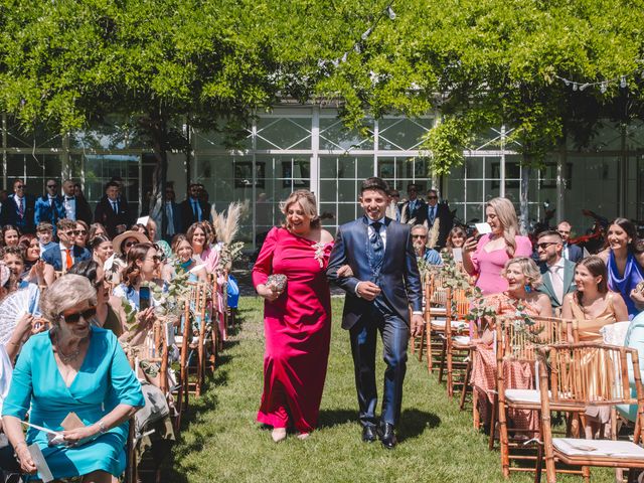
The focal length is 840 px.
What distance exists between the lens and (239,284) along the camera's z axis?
17703mm

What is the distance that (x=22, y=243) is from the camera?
34.1 ft

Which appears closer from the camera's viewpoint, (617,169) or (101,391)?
(101,391)

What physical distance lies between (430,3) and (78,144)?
8841 millimetres

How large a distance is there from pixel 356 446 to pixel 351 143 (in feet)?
46.9

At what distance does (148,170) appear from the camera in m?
20.0

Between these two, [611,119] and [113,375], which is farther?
[611,119]

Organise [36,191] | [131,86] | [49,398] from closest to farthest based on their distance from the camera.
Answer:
[49,398], [131,86], [36,191]

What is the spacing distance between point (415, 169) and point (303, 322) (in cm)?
1367

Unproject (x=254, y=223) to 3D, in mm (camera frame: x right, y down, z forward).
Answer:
(-1609, -417, 20000)

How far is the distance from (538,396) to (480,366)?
83 cm

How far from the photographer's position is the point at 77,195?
15.9 m

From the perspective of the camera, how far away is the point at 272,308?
22.3 ft

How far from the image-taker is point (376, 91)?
16.0 metres

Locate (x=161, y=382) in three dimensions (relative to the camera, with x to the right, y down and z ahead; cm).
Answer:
(-108, 95, 566)

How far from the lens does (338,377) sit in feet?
29.1

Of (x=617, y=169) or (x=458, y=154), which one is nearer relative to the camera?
(x=458, y=154)

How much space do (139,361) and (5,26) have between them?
11.3 m

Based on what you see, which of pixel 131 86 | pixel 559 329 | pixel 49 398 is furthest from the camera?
pixel 131 86

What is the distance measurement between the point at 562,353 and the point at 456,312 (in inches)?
140

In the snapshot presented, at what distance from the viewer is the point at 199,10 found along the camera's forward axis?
593 inches

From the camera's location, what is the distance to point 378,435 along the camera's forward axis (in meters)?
6.61

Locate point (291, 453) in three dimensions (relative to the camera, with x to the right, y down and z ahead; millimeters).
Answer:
(-228, 1575, 6277)
